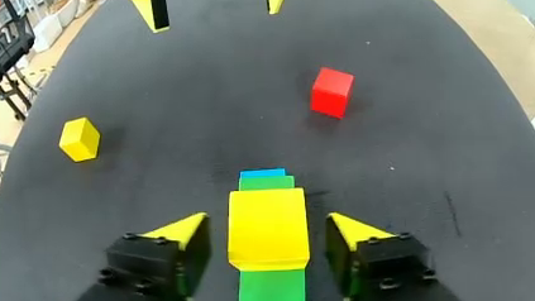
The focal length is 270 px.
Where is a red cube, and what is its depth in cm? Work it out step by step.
Position in the image: (333, 85)
Edges: (324, 112), (337, 71)
Apparent span = sqrt((337 - 324)^2 + (112 - 71)^2) = 43 px
True span: about 3.9 cm
Depth = focal length * true span / apparent span = 270 * 3.9 / 43 = 24.5 cm
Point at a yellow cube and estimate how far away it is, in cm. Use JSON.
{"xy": [80, 142], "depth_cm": 20.0}
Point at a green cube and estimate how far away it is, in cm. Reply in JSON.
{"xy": [267, 294], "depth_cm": 10.3}
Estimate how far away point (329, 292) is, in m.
0.148
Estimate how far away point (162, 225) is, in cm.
18.1
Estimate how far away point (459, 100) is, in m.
0.246
